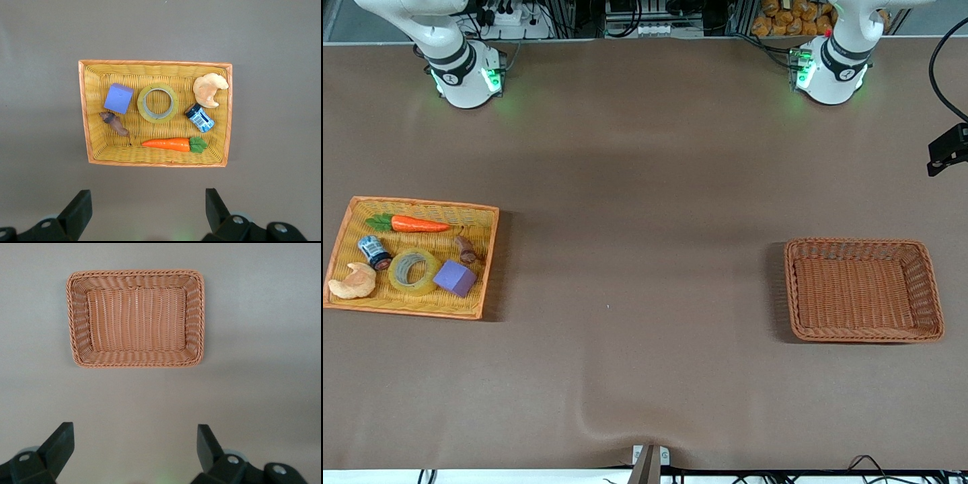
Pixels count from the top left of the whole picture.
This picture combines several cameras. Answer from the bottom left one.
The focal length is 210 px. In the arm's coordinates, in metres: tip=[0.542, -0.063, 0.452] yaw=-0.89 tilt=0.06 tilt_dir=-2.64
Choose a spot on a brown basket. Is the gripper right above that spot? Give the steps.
Brown basket: at (137, 274)
Where the gripper would land: (147, 356)
Offset right in the picture ≈ -0.020 m
Offset up in the picture ≈ 0.210 m
Picture right, in the arm's axes = (cos(yaw), sin(yaw)) = (cos(-0.89), sin(-0.89)) = (0.629, -0.777)
Picture up, in the arm's axes = (-sin(yaw), cos(yaw)) = (0.777, 0.629)
Move = offset right × picture right + offset up × picture up = -0.020 × (0.629, -0.777) + 0.210 × (0.777, 0.629) = (0.151, 0.148) m
Goal = tip + move = (0.542, -0.063) + (0.151, 0.148) = (0.693, 0.085) m
Length of the move = √(0.151² + 0.148²) = 0.211 m
Lined up (within 0.02 m)? 0.211 ≥ 0.02, so no
